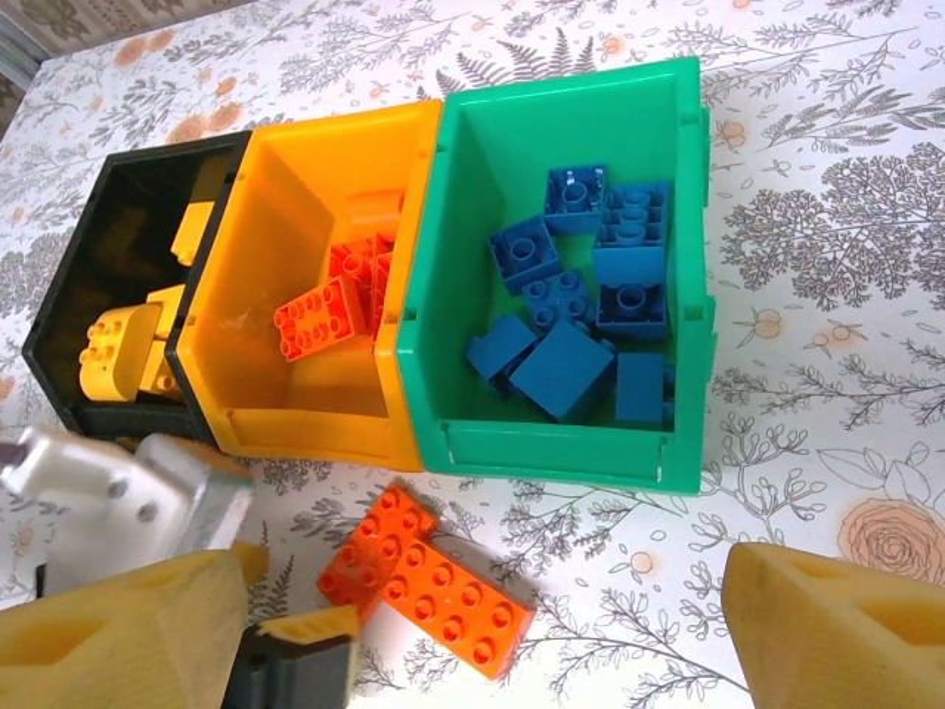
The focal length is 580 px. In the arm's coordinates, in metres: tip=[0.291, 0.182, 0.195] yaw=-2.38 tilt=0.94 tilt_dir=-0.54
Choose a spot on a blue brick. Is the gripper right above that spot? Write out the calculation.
Blue brick: pixel (566, 375)
Spot straight below the gripper: (626, 606)
Error right in the image ≈ -0.010 m
Error up in the image ≈ 0.094 m
Image right, in the arm's axes = (cos(yaw), sin(yaw)) = (cos(-2.38), sin(-2.38)) = (-0.724, -0.690)
Image up, in the arm's axes = (-sin(yaw), cos(yaw)) = (0.690, -0.724)
Move = error right × image right + error up × image up = -0.010 × (-0.724, -0.690) + 0.094 × (0.690, -0.724) = (0.072, -0.061) m
Target = tip + move = (0.291, 0.182) + (0.072, -0.061) = (0.363, 0.121) m
Length of the move = √(0.072² + (-0.061)²) = 0.094 m
Lined up (within 0.02 m)? 0.094 ≥ 0.02, so no
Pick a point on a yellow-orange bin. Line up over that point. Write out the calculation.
Yellow-orange bin: pixel (319, 183)
Spot straight below the gripper: (626, 606)
Error right in the image ≈ -0.148 m
Error up in the image ≈ 0.240 m
Image right, in the arm's axes = (cos(yaw), sin(yaw)) = (cos(-2.38), sin(-2.38)) = (-0.724, -0.690)
Image up, in the arm's axes = (-sin(yaw), cos(yaw)) = (0.690, -0.724)
Move = error right × image right + error up × image up = -0.148 × (-0.724, -0.690) + 0.240 × (0.690, -0.724) = (0.273, -0.072) m
Target = tip + move = (0.291, 0.182) + (0.273, -0.072) = (0.564, 0.110) m
Length of the move = √(0.273² + (-0.072)²) = 0.282 m
Lined up before moving (within 0.02 m)? 0.282 ≥ 0.02, so no
